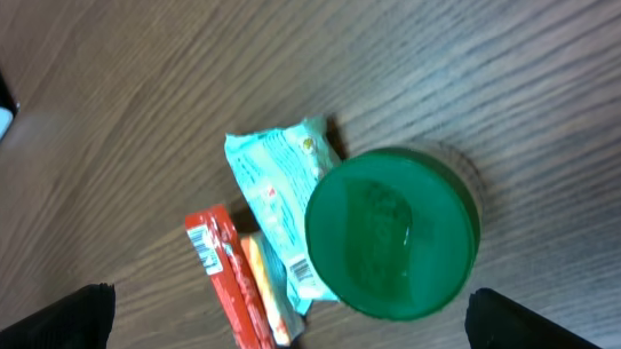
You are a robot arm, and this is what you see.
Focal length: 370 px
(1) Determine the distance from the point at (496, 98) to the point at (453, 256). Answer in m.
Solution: approx. 0.102 metres
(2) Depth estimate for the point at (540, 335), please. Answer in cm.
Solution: approx. 7.1 centimetres
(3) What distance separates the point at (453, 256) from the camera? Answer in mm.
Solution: approx. 132 millimetres
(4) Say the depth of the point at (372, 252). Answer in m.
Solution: approx. 0.145 metres
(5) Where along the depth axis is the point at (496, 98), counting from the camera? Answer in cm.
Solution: approx. 19.4 centimetres
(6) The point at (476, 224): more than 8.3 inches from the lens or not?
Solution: no
